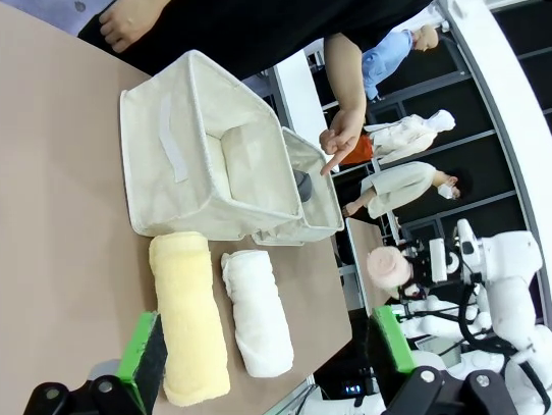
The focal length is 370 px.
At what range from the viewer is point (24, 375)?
0.255 metres

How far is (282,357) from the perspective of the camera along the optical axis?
0.545 m

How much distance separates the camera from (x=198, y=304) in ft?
1.397

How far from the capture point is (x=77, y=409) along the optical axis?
0.087 meters

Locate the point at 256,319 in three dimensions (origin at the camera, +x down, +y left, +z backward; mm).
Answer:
(175, 30, -559)

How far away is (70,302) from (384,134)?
3.301 metres

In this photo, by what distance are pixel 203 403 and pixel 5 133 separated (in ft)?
1.386

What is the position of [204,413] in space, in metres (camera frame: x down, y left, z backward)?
(0.285, 0.098, -0.451)

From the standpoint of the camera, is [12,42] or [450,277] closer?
[12,42]

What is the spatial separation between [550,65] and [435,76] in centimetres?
163.4

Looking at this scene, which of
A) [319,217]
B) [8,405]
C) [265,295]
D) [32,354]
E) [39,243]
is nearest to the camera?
[8,405]

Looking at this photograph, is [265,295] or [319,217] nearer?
[265,295]

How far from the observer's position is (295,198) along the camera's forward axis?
652mm

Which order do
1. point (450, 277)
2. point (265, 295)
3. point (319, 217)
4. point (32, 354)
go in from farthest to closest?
point (319, 217) > point (450, 277) > point (265, 295) > point (32, 354)

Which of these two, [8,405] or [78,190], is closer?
[8,405]

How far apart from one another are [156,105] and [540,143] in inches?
177.71

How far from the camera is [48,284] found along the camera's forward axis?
1.026 ft

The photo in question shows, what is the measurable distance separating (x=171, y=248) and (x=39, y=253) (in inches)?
6.39

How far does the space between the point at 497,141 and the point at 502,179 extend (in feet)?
1.606

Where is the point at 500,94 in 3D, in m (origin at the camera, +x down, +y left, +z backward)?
(-1.373, -2.724, -3.761)

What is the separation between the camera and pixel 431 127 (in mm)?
3174

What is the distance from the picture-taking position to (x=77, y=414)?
85 mm

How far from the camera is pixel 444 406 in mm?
85
